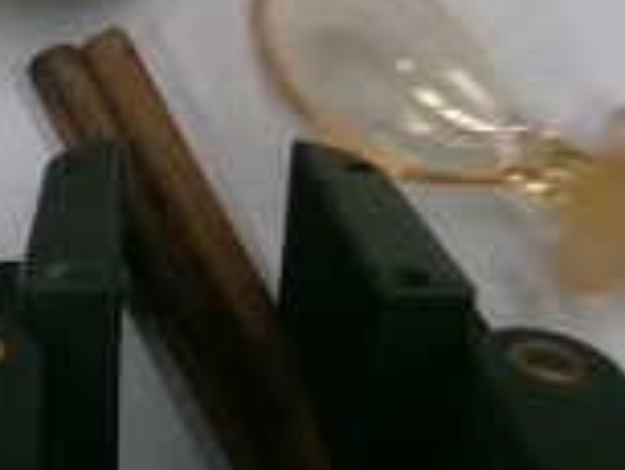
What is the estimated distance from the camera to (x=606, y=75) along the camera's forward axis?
0.137m

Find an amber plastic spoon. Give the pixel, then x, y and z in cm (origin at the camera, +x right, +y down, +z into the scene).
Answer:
(479, 136), at (2.2, -1.4, 12.7)

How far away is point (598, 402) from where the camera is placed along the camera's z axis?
6.8cm

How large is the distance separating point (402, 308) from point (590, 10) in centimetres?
8.5

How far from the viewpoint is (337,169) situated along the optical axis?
3.55 inches

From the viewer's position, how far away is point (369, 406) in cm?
7.5

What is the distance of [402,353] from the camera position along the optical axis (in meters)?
0.073

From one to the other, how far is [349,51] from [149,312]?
0.170 feet

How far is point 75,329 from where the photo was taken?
67 mm

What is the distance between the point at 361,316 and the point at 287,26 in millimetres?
62

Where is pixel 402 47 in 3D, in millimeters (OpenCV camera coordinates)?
(12, -27, 129)

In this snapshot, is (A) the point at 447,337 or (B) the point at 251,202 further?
(B) the point at 251,202

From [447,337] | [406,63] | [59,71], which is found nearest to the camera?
[447,337]

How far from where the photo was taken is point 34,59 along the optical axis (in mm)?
114

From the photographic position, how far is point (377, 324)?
7.3 centimetres

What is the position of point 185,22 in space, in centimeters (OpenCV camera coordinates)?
(-1.8, -3.0, 12.2)
